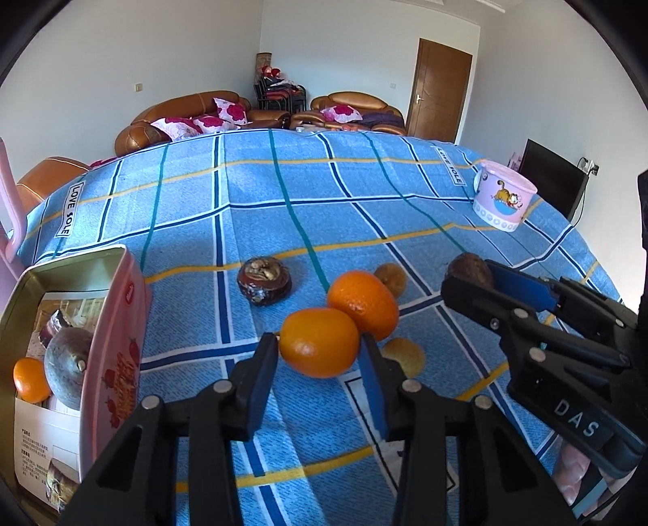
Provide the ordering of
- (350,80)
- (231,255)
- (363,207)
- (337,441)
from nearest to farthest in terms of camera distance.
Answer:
(337,441), (231,255), (363,207), (350,80)

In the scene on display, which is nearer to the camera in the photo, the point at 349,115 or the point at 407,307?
the point at 407,307

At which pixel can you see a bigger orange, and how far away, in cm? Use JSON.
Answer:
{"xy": [363, 304], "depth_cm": 12.5}

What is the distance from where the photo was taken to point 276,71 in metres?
2.880

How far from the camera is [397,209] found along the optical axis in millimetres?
282

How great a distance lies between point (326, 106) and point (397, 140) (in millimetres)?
3456

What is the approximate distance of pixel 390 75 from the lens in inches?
110.47

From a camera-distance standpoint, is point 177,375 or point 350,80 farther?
point 350,80

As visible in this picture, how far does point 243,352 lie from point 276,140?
0.294 metres

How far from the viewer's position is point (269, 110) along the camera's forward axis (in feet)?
9.964

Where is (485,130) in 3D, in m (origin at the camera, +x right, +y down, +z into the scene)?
(2.479, -2.151, 2.525)

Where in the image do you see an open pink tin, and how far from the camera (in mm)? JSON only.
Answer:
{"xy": [109, 336], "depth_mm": 97}

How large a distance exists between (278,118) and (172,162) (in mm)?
3130

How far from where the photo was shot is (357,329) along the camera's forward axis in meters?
0.116

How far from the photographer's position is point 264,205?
0.825 ft

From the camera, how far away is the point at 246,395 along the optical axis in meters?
0.074

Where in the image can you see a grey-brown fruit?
[67, 372]

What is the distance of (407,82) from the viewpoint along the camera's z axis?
2.830 meters

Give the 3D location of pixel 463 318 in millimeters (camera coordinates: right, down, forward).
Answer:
(117, 33, 170)

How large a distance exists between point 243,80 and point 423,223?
410.3cm
